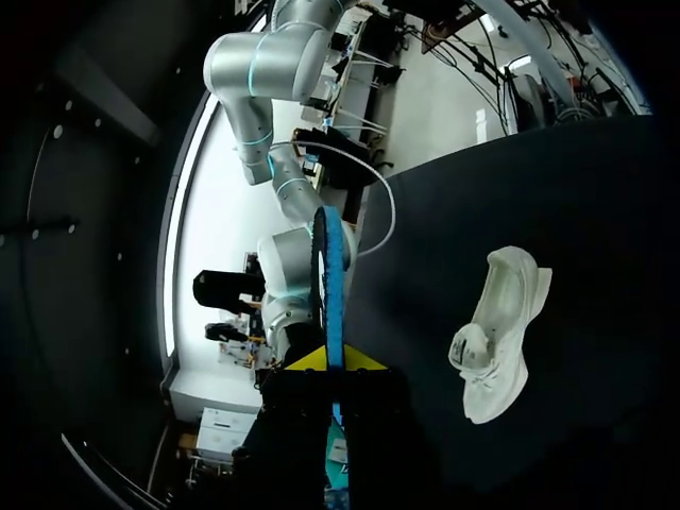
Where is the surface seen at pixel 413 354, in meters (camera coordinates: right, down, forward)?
(0.191, 0.237, 0.510)

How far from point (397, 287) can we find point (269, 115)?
0.559m

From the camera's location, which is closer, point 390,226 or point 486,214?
point 486,214

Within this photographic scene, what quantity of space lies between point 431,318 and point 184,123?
346.5 cm

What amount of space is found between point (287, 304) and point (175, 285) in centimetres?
342.1

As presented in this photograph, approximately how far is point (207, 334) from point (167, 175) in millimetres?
2126

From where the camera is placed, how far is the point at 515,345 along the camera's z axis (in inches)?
8.26

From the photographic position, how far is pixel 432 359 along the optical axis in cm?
44.1

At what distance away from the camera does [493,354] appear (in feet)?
0.730

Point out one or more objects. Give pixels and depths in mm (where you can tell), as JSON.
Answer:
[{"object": "shoe", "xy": [497, 332]}, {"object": "insole", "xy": [330, 287], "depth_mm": 85}]

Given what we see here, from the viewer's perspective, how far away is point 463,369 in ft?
0.729

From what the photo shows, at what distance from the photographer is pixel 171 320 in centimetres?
253.5

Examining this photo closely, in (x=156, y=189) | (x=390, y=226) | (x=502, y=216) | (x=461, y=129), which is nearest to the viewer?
(x=502, y=216)

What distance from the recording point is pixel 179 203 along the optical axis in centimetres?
236.8

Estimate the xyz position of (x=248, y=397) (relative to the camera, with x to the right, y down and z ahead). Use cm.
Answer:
(-142.9, 218.2, 287.3)

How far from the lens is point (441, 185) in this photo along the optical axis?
515mm

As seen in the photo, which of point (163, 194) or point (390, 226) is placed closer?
point (390, 226)

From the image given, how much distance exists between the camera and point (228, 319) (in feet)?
10.016
